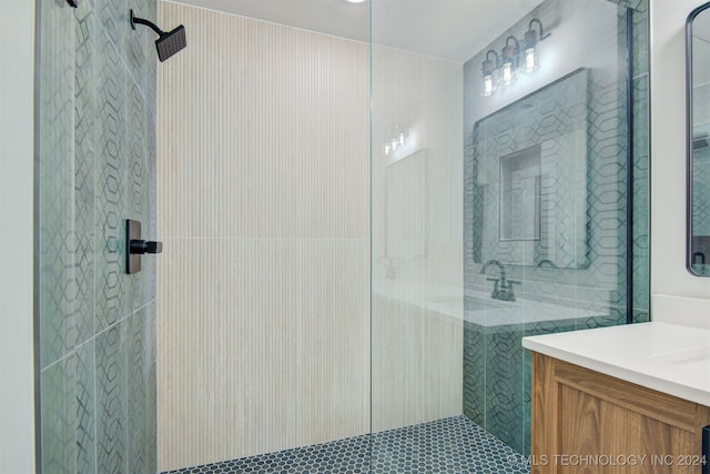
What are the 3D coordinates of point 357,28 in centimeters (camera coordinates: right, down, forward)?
(2, -117, 205)

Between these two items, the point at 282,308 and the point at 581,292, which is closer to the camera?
the point at 581,292

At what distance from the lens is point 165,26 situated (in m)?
1.84

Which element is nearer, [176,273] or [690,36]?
[690,36]

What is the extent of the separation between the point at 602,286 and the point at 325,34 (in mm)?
1908

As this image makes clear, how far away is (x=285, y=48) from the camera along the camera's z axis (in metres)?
2.05

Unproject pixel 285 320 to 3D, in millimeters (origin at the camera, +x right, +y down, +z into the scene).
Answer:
(-385, 462, 2025)

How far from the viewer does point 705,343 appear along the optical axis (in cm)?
102

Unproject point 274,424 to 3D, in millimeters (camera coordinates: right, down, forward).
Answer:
(-441, 1028, 1998)

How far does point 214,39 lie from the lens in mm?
1910

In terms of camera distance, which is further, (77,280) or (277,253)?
(277,253)

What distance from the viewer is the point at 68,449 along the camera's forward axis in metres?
0.70

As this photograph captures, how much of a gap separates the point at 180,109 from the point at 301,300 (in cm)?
118

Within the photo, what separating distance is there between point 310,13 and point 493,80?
1059 mm

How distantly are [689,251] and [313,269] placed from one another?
161 cm

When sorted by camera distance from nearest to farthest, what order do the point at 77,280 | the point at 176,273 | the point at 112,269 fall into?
the point at 77,280 < the point at 112,269 < the point at 176,273

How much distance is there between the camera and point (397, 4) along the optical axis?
54.2 inches

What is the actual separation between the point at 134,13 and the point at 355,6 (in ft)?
3.40

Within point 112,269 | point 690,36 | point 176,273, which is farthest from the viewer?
point 176,273

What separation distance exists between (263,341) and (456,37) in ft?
5.60

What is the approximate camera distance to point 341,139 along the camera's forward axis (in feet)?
7.00

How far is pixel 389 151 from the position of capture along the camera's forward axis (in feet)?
4.59

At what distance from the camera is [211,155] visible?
1.90m
